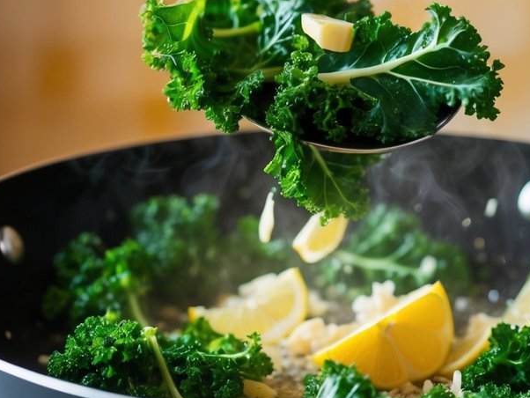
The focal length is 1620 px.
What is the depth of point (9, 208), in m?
0.72
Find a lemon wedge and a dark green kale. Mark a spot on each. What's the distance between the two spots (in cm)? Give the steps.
Lemon wedge: at (399, 341), depth ~ 67.3 cm
Dark green kale: at (312, 79), depth ~ 64.1 cm
Gap in the image plane ~ 11.5 cm
Depth gap = 67.3 - 64.1 = 3.2 cm
Straight-line distance = sqrt(gap in the image plane**2 + depth gap**2) = sqrt(11.5**2 + 3.2**2) = 11.9 cm
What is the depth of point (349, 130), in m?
0.65
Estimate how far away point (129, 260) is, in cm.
74.5
